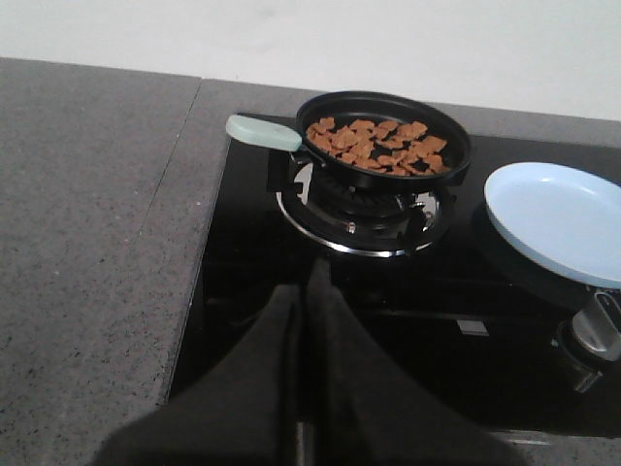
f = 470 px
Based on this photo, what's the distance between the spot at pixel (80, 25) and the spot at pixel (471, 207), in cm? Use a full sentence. The spot at pixel (80, 25) and the spot at pixel (471, 207) are 56cm apart.
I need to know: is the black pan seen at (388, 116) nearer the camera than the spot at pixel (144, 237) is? no
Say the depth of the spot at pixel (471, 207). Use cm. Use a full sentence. In camera coordinates, the spot at pixel (471, 207) has a depth of 51cm.
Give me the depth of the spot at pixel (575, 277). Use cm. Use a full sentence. The z-distance from the camera to the spot at pixel (575, 277) is 42cm.
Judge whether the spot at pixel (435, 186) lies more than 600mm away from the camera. no
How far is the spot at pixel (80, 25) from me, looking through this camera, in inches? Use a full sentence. The range from the camera to the spot at pixel (80, 25) is 26in.
